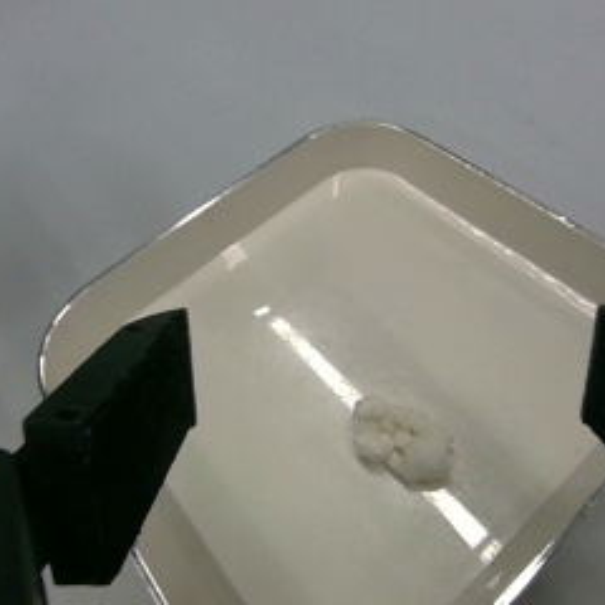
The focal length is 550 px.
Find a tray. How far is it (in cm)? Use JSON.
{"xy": [371, 273], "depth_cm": 18.8}
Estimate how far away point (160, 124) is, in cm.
26.1
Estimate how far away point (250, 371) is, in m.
0.173
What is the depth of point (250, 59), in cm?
28.1
